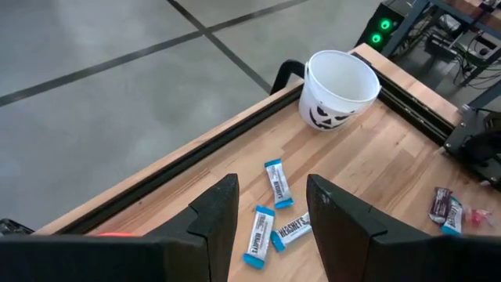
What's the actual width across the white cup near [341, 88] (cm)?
roughly 16.3 centimeters
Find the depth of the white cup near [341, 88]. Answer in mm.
roughly 563 millimeters
